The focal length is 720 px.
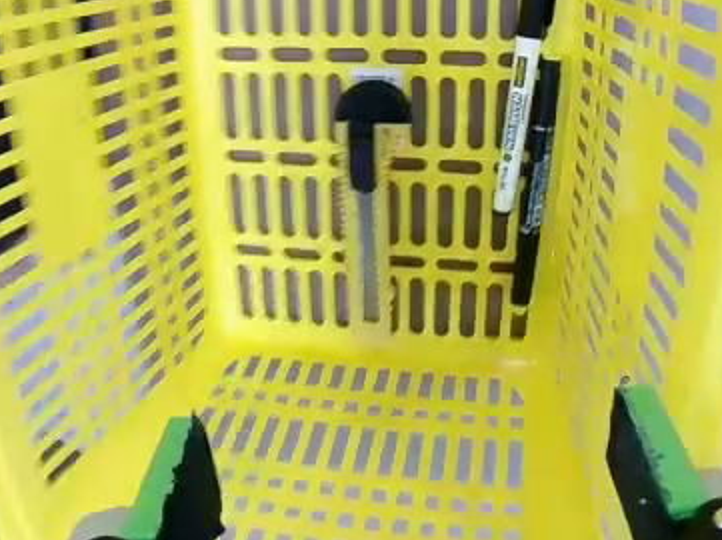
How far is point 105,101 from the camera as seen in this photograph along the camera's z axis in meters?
0.299

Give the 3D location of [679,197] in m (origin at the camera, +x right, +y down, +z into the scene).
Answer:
(0.092, -0.020, 0.194)

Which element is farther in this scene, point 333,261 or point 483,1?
point 333,261

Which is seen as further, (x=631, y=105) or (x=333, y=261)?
(x=333, y=261)

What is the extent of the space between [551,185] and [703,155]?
0.171m

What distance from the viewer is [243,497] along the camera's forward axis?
32.4 cm

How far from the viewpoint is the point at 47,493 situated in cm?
28.4

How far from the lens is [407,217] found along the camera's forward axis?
37.1 cm

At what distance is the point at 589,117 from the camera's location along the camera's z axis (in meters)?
0.301

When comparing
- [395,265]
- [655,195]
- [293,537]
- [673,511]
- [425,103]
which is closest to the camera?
[673,511]

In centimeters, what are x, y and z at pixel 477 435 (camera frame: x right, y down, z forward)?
(5.8, 8.3, 35.3)

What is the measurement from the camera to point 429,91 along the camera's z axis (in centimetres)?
33.9

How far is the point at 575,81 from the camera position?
31.7 centimetres

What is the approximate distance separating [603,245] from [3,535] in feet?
0.910

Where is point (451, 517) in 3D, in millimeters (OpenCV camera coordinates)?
(40, 112, 312)

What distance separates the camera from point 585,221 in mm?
312

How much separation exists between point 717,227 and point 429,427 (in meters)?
0.219

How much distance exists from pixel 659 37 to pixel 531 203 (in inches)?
5.71

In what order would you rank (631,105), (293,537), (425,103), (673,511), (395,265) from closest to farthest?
(673,511) → (631,105) → (293,537) → (425,103) → (395,265)

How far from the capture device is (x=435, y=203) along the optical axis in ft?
1.197

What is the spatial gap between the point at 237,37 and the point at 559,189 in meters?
0.178

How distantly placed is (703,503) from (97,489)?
28.0 centimetres

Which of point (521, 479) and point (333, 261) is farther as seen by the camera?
point (333, 261)
